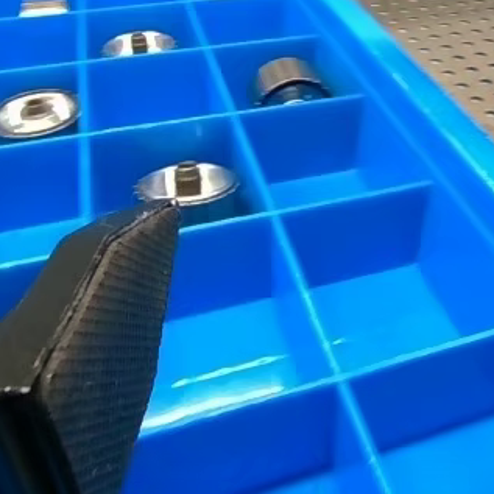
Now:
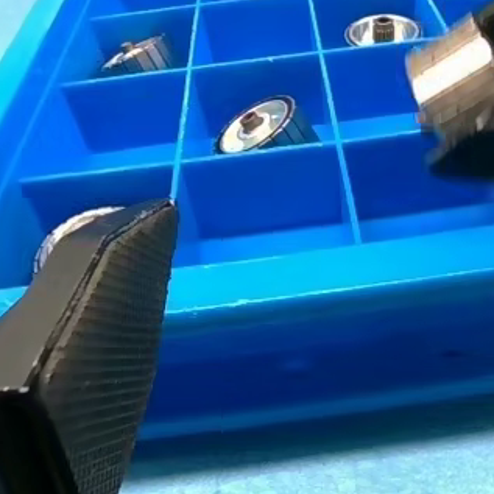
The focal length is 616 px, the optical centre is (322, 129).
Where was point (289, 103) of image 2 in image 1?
hidden
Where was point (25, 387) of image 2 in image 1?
on the gripper
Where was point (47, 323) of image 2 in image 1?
on the gripper
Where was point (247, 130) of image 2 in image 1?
out of view
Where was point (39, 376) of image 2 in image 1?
on the gripper
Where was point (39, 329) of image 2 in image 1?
on the gripper
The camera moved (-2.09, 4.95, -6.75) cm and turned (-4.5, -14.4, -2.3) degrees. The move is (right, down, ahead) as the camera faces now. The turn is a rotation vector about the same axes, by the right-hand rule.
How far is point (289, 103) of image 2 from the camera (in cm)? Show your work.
Match in image 1: hidden, so can't triangulate
Depth by eye ≈ 23.7 cm
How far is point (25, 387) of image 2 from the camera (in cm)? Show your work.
Match in image 1: it moves with the camera, so can't triangulate
Depth by eye ≈ 5.9 cm
